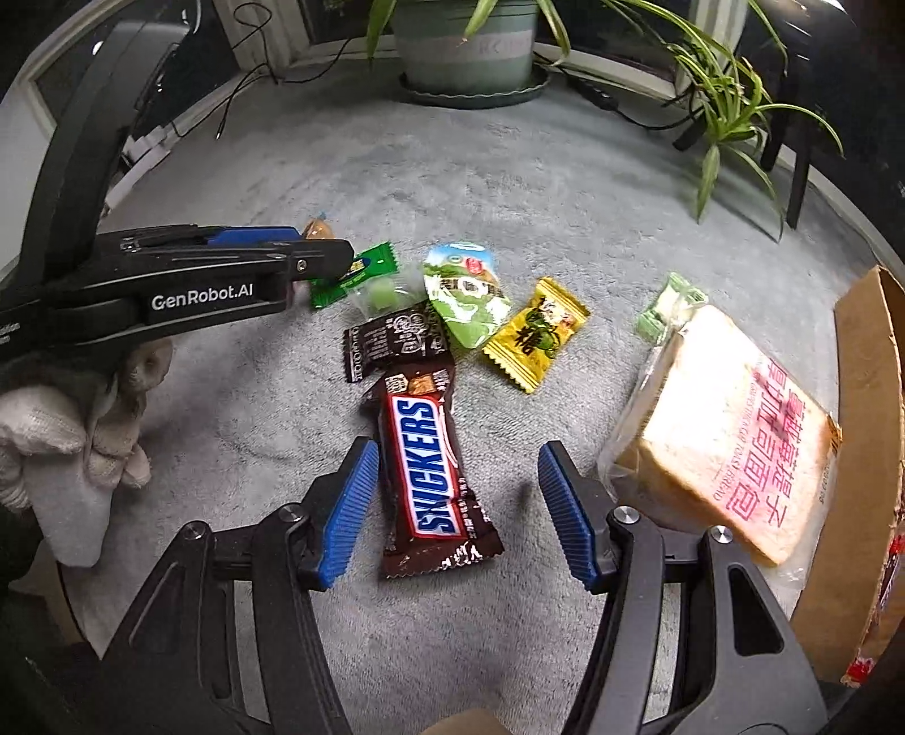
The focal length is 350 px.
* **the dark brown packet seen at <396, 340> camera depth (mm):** 147
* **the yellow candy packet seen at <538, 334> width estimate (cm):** 2.5
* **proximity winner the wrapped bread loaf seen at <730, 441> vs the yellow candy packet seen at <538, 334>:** wrapped bread loaf
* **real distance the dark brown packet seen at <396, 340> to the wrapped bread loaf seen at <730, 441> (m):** 0.141
